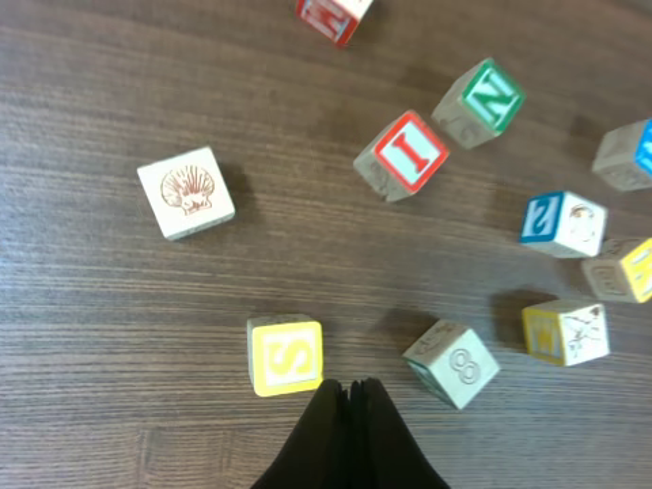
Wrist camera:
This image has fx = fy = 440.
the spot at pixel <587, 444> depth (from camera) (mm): 265
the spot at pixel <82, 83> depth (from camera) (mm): 207
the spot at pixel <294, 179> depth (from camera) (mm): 226
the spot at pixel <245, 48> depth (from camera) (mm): 226
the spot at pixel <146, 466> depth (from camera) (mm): 205
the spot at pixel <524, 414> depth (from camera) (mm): 254
